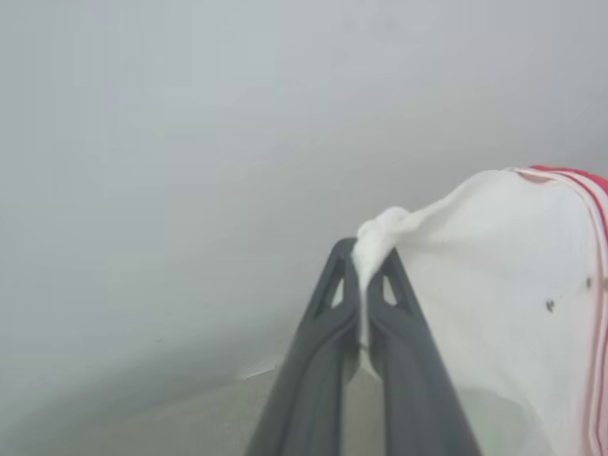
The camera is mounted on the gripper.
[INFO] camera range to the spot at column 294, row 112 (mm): 379
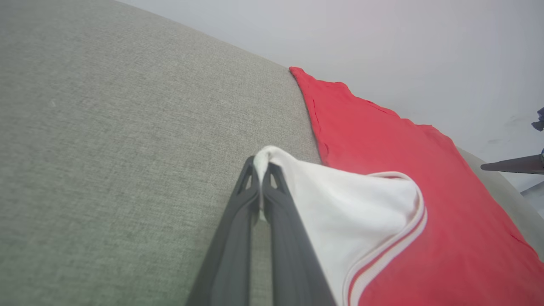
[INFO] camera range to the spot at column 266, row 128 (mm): 205
